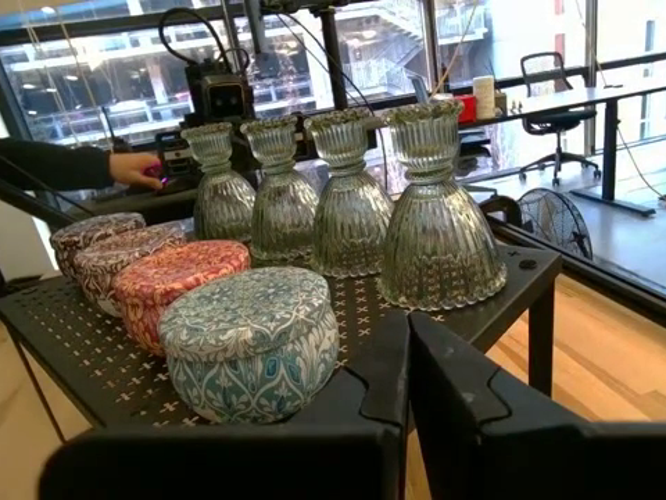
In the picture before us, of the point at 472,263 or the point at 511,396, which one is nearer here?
the point at 511,396

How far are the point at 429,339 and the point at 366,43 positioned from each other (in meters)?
3.706

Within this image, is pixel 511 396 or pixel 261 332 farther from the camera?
pixel 261 332

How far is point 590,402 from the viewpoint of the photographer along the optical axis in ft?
1.001

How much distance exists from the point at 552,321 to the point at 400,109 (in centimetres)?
15.9

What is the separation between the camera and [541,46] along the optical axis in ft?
11.607

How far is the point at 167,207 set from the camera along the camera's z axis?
104.5 centimetres

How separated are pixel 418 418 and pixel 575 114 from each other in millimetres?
3879

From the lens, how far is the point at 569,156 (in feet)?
11.497

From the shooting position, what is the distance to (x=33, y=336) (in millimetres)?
261

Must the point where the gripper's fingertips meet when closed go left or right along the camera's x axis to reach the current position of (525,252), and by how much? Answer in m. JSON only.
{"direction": "right", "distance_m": 0.090}

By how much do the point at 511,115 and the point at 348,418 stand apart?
2.800 metres

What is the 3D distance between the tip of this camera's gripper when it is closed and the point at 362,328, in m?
0.104

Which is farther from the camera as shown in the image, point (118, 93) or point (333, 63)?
point (118, 93)

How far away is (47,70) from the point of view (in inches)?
124.84

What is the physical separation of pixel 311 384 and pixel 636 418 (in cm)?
25.6

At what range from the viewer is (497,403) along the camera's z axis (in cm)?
6.1

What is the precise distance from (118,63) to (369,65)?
177.1 cm

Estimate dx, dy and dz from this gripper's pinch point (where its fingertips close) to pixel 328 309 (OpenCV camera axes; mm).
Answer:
(-21, 2, 56)

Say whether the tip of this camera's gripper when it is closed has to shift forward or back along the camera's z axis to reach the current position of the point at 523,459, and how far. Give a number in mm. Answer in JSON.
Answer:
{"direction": "back", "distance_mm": 63}

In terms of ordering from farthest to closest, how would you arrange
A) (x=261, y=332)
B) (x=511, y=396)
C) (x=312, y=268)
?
(x=312, y=268) > (x=261, y=332) > (x=511, y=396)

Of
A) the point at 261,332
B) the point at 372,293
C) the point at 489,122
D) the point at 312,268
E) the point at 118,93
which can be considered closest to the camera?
the point at 261,332

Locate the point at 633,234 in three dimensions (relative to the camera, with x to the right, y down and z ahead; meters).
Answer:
(1.822, -0.097, 2.590)

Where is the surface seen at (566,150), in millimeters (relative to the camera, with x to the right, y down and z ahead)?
(1974, -837, 3661)

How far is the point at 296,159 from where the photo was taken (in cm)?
33.6

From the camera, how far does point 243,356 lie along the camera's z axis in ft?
0.468

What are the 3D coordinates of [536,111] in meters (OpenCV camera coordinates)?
(1.227, -0.833, 2.634)
